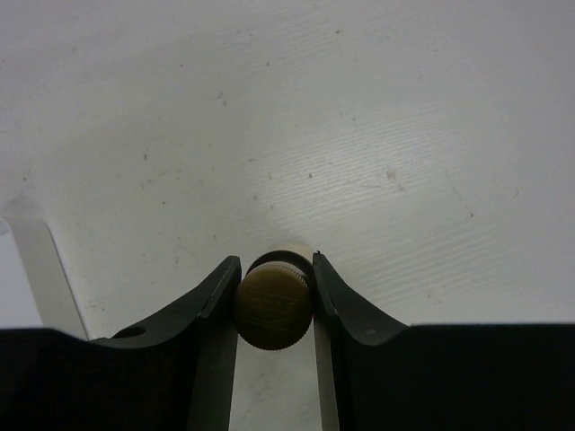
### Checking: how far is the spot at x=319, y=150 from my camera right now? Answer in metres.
Roughly 0.273 metres from the viewpoint.

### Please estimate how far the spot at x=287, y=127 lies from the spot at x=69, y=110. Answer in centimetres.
My estimate is 18.0 centimetres.

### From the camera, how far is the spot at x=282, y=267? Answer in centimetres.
About 12.1 centimetres.

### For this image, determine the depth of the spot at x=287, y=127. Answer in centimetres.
I'd estimate 27.5 centimetres.

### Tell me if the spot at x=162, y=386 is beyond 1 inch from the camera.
Yes.

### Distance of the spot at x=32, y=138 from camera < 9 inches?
No.

